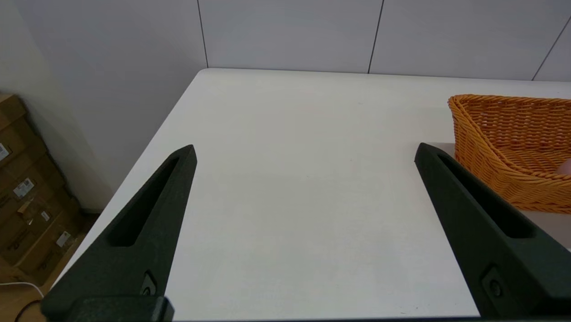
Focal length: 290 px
closest to lens, the point at [551, 57] or the basket located at [497, 134] - The basket located at [497, 134].
camera depth of the point at [355, 183] - 0.416 m.
real distance the basket located at [497, 134] to the point at [316, 29] - 0.408 m.
distance from the point at [355, 183] to the point at [471, 201] - 0.333 m.
the point at [254, 200] observed depth - 0.384 m.
